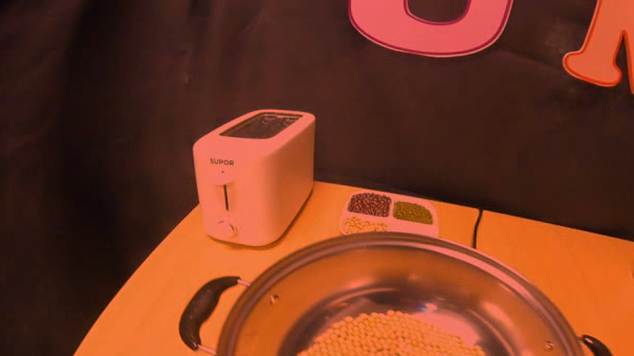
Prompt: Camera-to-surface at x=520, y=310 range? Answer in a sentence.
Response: Along the camera's viewing axis, the surface at x=520, y=310 is 0.239 m out.

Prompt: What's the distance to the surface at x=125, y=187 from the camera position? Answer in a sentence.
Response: The estimated depth of the surface at x=125, y=187 from the camera is 0.693 m.

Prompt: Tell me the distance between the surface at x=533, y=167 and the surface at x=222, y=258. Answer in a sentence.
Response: The 3D distance between the surface at x=533, y=167 and the surface at x=222, y=258 comes to 0.568 m.

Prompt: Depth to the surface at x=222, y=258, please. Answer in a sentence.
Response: Relative to the camera, the surface at x=222, y=258 sits at a depth of 0.457 m.

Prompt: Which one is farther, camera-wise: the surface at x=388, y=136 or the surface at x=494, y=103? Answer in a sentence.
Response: Of the two, the surface at x=388, y=136 and the surface at x=494, y=103, the farther is the surface at x=388, y=136.

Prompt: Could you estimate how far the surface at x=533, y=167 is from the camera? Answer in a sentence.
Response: The surface at x=533, y=167 sits 0.537 m from the camera.

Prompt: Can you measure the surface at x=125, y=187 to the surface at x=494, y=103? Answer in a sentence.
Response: From the surface at x=125, y=187 to the surface at x=494, y=103 it is 0.782 m.

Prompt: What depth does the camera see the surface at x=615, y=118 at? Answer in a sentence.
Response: In camera coordinates, the surface at x=615, y=118 has a depth of 0.423 m.

